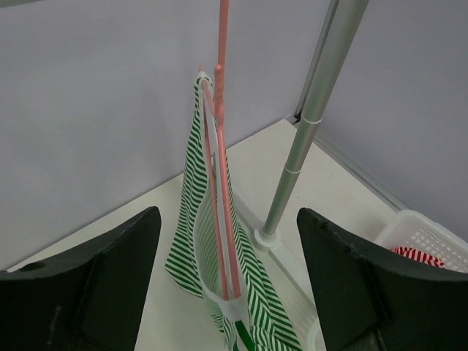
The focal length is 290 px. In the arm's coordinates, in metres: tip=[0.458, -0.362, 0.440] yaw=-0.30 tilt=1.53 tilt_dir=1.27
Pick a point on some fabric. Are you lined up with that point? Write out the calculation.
Fabric: pixel (262, 338)
Going straight down, the gripper lands at: (213, 341)
Gap right in the image ~ 0.073 m
Gap up in the image ~ -0.005 m
Image right, in the arm's axes = (cos(yaw), sin(yaw)) = (cos(-0.30), sin(-0.30)) = (0.955, -0.296)
Image up, in the arm's axes = (-sin(yaw), cos(yaw)) = (0.296, 0.955)
Move = gap right * image right + gap up * image up = 0.073 * (0.955, -0.296) + (-0.005) * (0.296, 0.955) = (0.068, -0.026) m
Target = tip + move = (0.458, -0.362) + (0.068, -0.026) = (0.526, -0.388) m
Distance to move = sqrt(0.068**2 + (-0.026)**2) = 0.073 m
Lined up (within 0.02 m)? 0.073 >= 0.02, so no
